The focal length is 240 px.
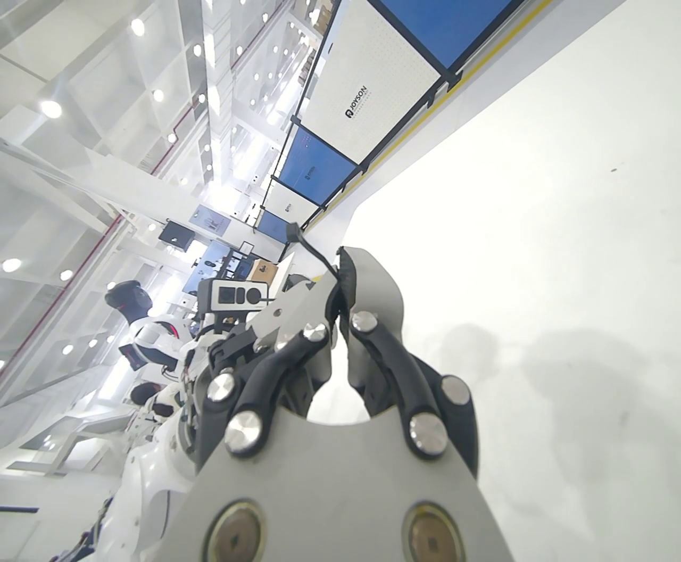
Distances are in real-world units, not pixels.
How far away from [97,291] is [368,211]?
5816mm

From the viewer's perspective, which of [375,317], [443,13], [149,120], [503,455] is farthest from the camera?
[149,120]

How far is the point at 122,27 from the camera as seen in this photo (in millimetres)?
2742

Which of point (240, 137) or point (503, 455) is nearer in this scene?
point (503, 455)

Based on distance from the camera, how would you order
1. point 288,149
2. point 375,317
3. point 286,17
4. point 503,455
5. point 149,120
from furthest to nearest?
point 286,17, point 149,120, point 288,149, point 503,455, point 375,317

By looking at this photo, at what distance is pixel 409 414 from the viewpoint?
6.1 cm

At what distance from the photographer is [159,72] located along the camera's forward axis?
3575 millimetres

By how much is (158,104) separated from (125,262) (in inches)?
109.88

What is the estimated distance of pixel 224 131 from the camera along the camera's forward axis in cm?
492.3

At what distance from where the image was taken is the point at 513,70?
134.9 cm

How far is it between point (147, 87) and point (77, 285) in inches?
126.47

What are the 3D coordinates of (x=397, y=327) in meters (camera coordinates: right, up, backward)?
(0.016, -0.025, -0.094)

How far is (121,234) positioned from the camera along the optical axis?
4.019m

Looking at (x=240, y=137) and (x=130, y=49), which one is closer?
(x=130, y=49)

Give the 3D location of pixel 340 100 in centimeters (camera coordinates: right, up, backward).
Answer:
(-16.3, 146.8, -212.5)

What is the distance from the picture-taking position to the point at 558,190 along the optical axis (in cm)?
21.8

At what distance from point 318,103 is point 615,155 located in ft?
8.286

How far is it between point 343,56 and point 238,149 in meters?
4.357

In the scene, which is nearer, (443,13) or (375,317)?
(375,317)

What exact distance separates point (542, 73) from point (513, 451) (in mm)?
414

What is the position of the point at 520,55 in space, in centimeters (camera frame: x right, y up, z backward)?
(92.6, 118.8, -135.1)

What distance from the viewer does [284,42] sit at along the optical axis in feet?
15.700

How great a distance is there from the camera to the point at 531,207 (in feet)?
0.768
